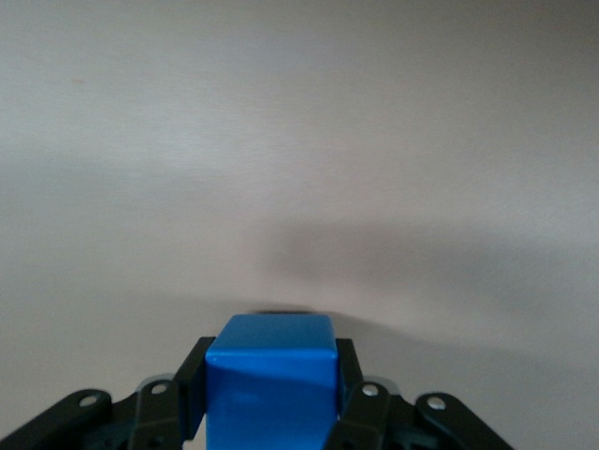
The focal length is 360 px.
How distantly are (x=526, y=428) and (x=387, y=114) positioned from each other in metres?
0.174

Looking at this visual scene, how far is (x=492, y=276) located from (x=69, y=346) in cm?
22.9

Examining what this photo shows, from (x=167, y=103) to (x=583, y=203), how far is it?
0.691 ft

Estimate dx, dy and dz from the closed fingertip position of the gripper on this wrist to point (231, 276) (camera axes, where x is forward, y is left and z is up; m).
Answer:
(0.025, 0.026, 0.034)

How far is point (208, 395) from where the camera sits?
12.9 cm

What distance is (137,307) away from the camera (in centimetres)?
19.5

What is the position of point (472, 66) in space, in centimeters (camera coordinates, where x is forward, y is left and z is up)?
(17.1, -8.1, 7.6)

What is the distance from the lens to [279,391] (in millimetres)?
130

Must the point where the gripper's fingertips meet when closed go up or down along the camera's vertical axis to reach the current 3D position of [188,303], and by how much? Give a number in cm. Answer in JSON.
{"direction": "up", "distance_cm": 1.9}

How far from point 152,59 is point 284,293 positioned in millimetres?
137

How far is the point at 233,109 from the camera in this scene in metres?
0.181

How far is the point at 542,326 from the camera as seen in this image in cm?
17.9

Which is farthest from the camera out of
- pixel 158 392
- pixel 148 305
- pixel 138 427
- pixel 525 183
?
pixel 148 305

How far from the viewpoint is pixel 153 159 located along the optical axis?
0.612 ft

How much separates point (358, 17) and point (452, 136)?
73 mm

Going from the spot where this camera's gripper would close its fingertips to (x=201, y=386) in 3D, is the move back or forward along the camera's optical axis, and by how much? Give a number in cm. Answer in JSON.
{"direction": "back", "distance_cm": 3.1}

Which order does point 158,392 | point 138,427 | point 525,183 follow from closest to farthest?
point 138,427, point 158,392, point 525,183

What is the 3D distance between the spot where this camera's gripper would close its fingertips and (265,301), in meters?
0.033

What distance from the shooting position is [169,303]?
19.3cm

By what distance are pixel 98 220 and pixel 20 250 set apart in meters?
0.049

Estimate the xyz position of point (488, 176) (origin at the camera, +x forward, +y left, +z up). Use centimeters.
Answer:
(17.5, -9.0, 2.4)

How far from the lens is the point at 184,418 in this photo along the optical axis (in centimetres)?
11.8

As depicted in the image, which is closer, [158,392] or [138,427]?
[138,427]

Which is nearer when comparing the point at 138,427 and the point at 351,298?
the point at 138,427

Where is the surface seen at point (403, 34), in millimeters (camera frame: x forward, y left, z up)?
(172, -49, 92)

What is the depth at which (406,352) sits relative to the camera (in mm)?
184
